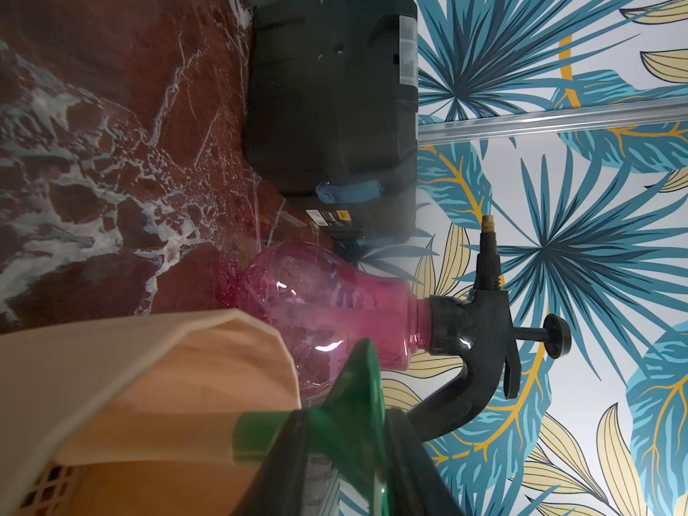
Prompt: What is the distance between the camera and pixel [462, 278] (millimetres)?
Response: 650 mm

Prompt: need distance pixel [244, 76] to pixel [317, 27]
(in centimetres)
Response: 9.1 cm

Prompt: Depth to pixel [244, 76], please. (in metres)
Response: 0.317 m

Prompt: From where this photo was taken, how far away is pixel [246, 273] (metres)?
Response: 0.281 m

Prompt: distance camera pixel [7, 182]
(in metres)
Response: 0.131 m

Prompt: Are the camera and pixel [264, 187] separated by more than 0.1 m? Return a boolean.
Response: true

